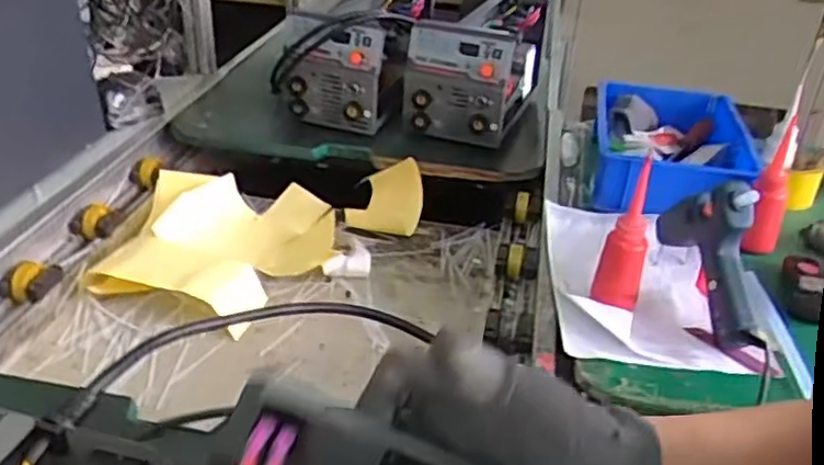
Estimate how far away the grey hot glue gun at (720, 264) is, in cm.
74.8
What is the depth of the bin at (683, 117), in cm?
103.6
